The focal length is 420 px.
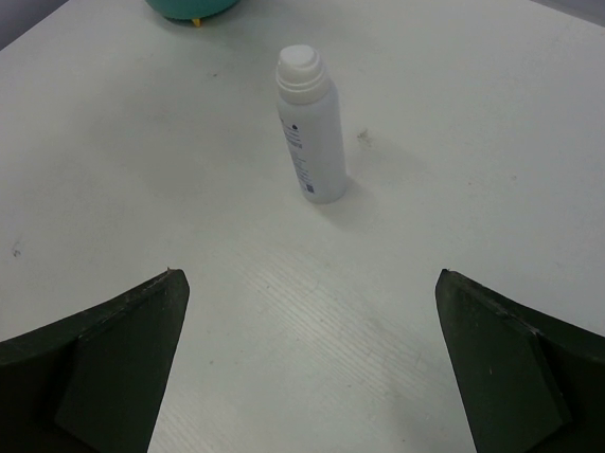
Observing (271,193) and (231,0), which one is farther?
(231,0)

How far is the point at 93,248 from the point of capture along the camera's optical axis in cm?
39.6

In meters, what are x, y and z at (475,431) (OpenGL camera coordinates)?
(0.047, -0.056, -0.114)

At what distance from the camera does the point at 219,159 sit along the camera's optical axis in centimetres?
41.9

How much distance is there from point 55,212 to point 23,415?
41.1cm

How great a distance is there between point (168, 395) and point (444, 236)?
256 millimetres

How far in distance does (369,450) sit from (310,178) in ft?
0.678

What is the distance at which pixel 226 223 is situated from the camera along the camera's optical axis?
1.266 feet

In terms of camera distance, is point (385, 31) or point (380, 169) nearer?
point (380, 169)

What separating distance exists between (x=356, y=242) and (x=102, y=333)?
28.3cm

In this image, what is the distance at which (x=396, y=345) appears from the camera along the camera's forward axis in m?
0.318

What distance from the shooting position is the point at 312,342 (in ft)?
1.078

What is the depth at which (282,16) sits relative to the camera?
49.7cm

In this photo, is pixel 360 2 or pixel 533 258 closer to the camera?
pixel 533 258

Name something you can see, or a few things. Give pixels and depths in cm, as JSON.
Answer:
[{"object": "white bottle", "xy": [312, 127], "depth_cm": 28.4}, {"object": "table", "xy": [503, 127], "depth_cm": 38.6}]

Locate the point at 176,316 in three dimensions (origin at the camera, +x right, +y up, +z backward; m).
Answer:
(-0.042, -0.030, -0.138)

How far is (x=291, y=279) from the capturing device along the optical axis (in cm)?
35.3

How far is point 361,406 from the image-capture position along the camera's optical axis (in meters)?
0.304
